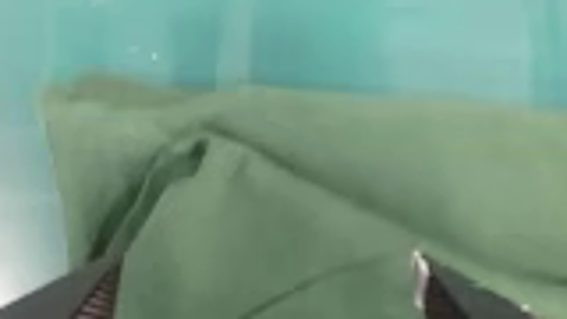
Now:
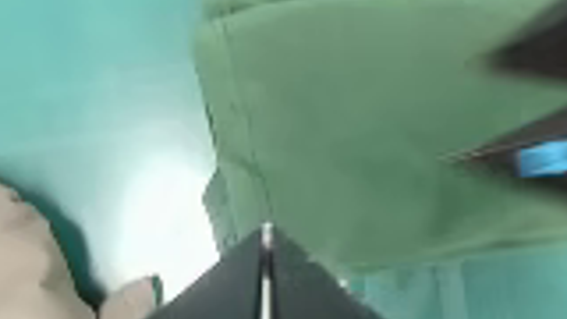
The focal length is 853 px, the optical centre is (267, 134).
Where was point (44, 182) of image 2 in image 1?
out of view
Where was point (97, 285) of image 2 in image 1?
out of view
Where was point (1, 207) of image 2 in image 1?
out of view
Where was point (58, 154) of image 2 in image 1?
out of view
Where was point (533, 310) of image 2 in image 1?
out of view
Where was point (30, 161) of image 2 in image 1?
out of view
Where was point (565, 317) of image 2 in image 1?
out of view
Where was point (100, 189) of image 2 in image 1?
out of view
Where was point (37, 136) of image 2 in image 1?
out of view
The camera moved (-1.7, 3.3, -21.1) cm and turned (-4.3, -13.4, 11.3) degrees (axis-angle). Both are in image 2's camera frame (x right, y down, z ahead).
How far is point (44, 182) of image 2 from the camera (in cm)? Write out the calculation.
Match in image 1: out of view, so can't triangulate
Depth ≈ 50.2 cm
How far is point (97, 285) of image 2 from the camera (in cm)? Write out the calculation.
Match in image 1: out of view, so can't triangulate
Depth ≈ 49.0 cm
